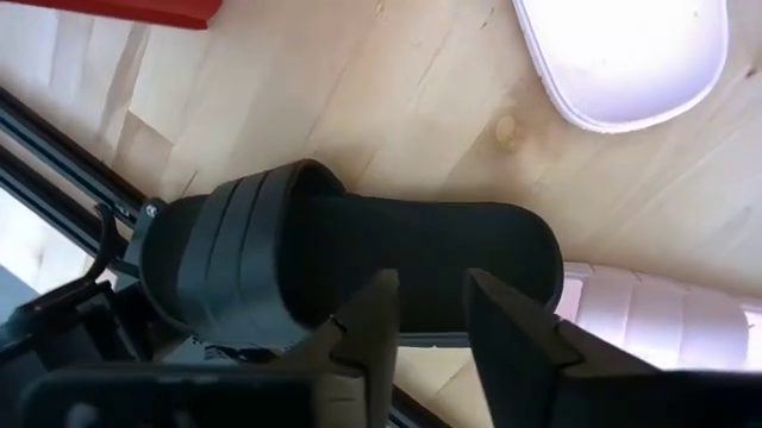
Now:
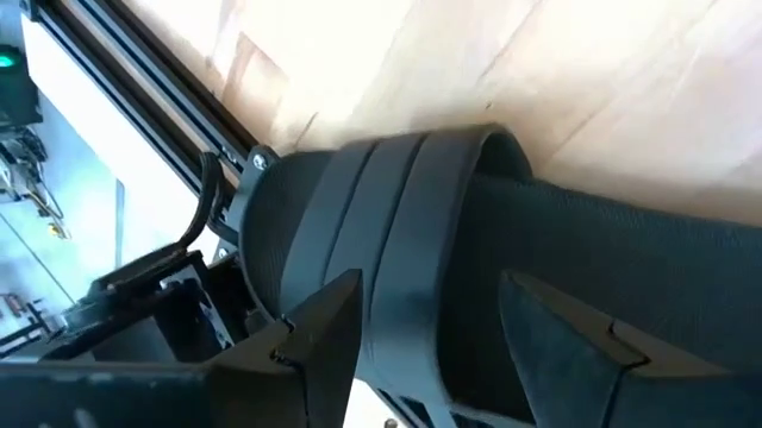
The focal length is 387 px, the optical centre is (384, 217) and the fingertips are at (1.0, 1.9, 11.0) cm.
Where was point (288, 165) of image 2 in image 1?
[174, 210]
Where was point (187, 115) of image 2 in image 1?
[80, 182]
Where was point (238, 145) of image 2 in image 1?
[130, 200]
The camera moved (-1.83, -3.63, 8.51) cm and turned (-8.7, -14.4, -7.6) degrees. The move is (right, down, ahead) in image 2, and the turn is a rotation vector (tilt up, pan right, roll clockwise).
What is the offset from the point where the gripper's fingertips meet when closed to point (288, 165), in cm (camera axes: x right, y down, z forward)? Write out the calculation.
Same point in image 1: (174, 210)
Lens distortion: small
Without the rotation = (174, 210) rotated by (8.7, 14.4, 7.6) degrees = (290, 134)
Parallax in y = 134 − 165 = -31 px
Pixels from centre = 134 − 217 = -83 px
Depth = (focal length × move down − pixels from centre × move ahead) ÷ parallax = (387 × (-3.63) − (-83) × 8.51) ÷ (-31) = (-1404.81 − (-706.33)) ÷ (-31) = -698.48 ÷ (-31) = 22.5 cm
Right of the camera = (x − centre x) × depth ÷ focal length = (288 − 384) × 22.5 ÷ 387 = -5.6 cm
Down from the camera = (y − centre y) × depth ÷ focal length = (165 − 217) × 22.5 ÷ 387 = -3.0 cm
Offset = (right, down, depth) − fingertips = (-5.6, -3.0, 22.5) − (1.0, 1.9, 11.0) = (-6.6, -4.9, 11.5) cm
Would the fingertips close on that exact spot? no
